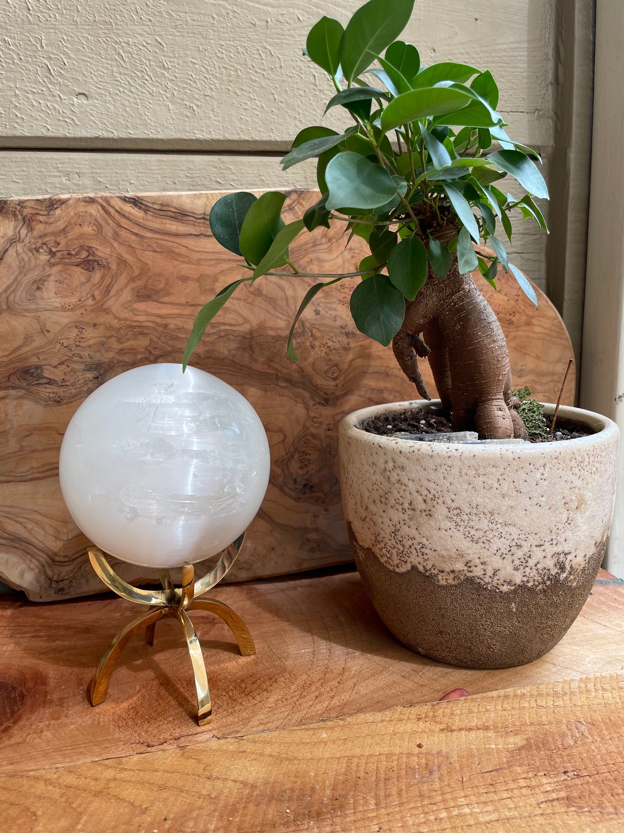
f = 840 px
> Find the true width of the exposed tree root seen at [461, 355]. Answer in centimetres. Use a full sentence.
In reality, the exposed tree root seen at [461, 355] is 4.7 centimetres wide.
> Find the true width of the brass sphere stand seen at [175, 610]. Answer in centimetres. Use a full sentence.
In reality, the brass sphere stand seen at [175, 610] is 6.7 centimetres wide.
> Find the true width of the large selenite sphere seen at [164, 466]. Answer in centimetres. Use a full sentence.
In reality, the large selenite sphere seen at [164, 466] is 8.7 centimetres wide.
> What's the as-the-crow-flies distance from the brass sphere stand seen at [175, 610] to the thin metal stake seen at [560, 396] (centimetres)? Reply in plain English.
Straight-line distance, the brass sphere stand seen at [175, 610] to the thin metal stake seen at [560, 396]: 20.5 centimetres.
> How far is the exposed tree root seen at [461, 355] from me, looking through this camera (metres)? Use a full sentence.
The estimated depth of the exposed tree root seen at [461, 355] from the camera is 0.390 metres.
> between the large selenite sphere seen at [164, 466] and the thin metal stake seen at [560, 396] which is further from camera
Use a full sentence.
Between the large selenite sphere seen at [164, 466] and the thin metal stake seen at [560, 396], the object deeper in the scene is the thin metal stake.
